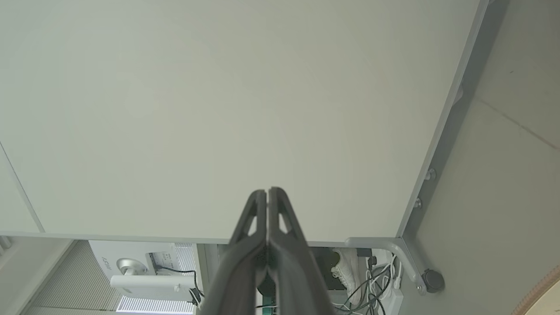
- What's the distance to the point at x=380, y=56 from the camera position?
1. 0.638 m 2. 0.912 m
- 1
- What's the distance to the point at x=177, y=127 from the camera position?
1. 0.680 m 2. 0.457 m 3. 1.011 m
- 1
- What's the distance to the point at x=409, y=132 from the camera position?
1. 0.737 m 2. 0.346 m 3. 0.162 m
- 1
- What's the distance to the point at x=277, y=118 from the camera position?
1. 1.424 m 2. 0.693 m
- 2
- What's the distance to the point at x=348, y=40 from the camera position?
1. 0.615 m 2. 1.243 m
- 1
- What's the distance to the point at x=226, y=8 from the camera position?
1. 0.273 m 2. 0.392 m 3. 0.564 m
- 3
